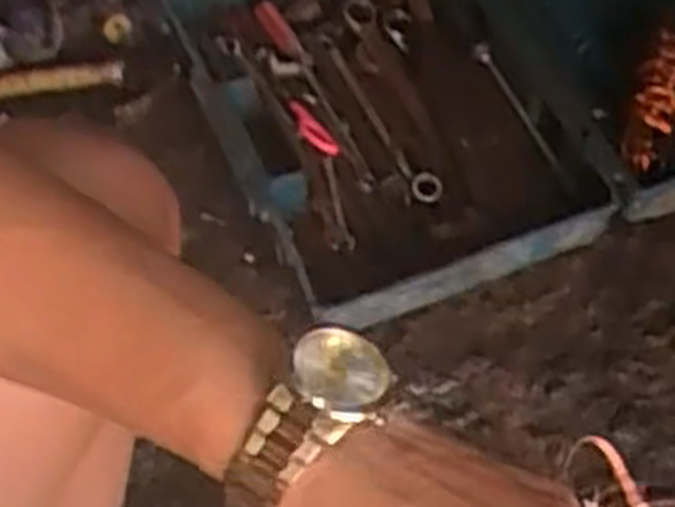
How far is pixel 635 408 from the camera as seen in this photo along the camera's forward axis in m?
0.97

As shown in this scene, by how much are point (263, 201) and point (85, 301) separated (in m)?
0.62

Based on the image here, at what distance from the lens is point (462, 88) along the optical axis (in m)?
1.13

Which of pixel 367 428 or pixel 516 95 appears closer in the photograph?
pixel 367 428

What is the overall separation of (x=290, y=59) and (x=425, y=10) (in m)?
0.16

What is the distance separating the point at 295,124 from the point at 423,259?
0.21m

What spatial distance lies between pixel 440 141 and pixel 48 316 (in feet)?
2.47

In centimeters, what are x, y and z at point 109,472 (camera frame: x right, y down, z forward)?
(-11.6, 11.2, 60.9)

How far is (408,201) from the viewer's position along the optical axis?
1.07 meters

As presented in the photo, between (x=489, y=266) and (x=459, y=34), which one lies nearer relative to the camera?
(x=489, y=266)

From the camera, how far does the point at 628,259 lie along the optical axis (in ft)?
3.40

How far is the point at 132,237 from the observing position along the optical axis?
434mm

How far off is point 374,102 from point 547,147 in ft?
0.64

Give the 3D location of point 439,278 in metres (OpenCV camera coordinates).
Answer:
(0.085, 0.020, 0.987)

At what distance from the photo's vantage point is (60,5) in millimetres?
1241

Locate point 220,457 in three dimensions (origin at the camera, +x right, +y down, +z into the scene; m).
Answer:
(-0.040, 0.069, 0.404)

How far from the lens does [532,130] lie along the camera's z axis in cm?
106.5

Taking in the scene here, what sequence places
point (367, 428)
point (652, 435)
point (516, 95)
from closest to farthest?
point (367, 428) → point (652, 435) → point (516, 95)

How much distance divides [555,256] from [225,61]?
0.40 m

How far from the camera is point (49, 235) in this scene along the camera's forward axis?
41.5cm

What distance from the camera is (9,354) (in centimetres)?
42.6

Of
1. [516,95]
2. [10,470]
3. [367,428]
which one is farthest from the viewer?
[516,95]

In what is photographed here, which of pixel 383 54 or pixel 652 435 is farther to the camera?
pixel 383 54
